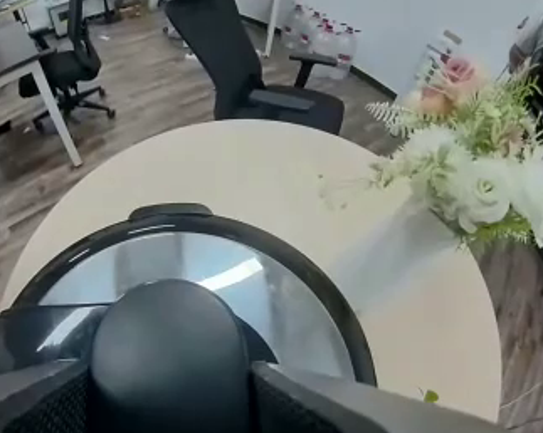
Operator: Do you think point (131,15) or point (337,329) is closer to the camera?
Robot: point (337,329)
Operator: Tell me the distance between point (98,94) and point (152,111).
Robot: roughly 62 cm
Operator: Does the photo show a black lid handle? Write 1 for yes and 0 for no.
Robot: 1
